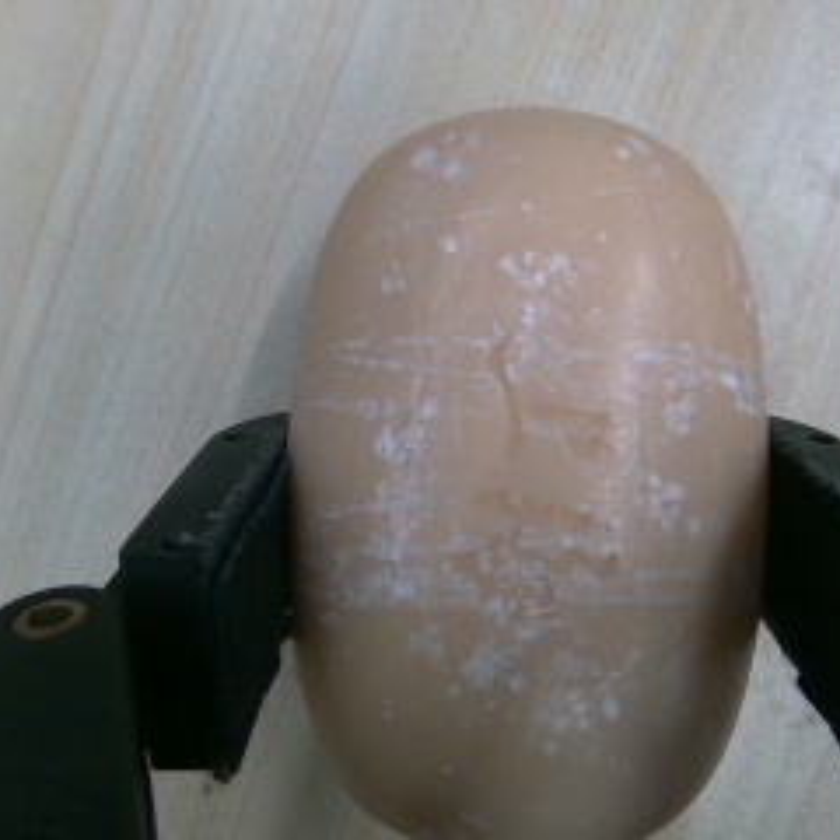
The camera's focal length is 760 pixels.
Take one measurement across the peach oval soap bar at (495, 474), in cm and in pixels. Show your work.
Actual span ≈ 5.1 cm
Endpoints: (292, 474), (764, 474)
Apparent span = 764 − 292 = 472 px
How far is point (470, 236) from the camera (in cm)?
7.6
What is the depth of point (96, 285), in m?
0.122
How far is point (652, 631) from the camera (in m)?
0.073
